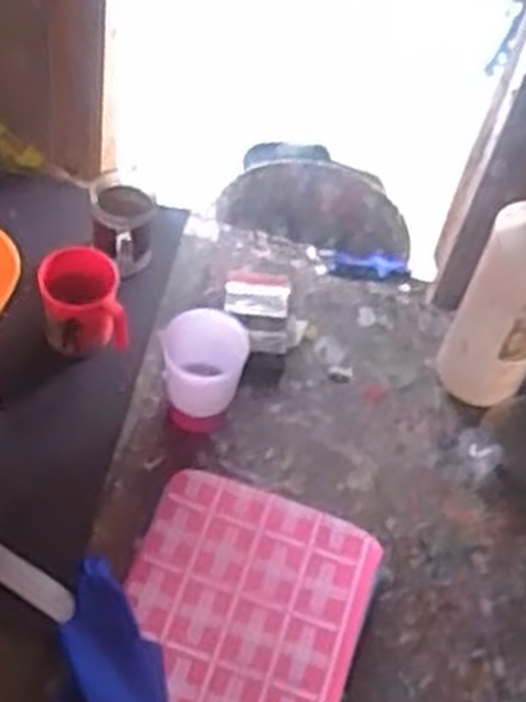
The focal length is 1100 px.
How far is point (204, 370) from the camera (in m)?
0.997
